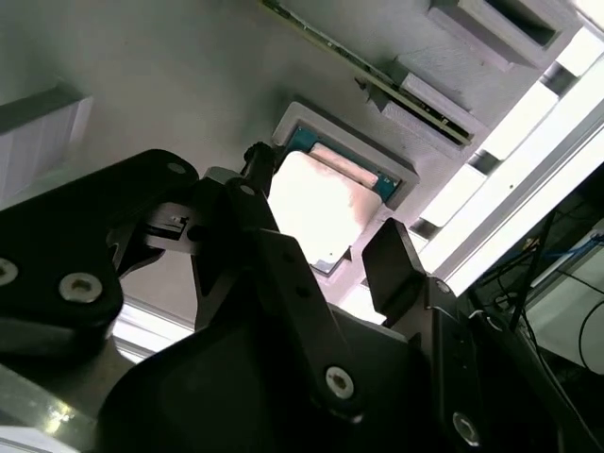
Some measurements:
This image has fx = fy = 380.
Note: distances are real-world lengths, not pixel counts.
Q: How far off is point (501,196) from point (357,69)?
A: 9.9 cm
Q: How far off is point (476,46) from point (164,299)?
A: 18.3 cm
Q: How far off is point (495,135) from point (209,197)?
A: 12.0 cm
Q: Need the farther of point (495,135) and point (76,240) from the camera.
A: point (495,135)
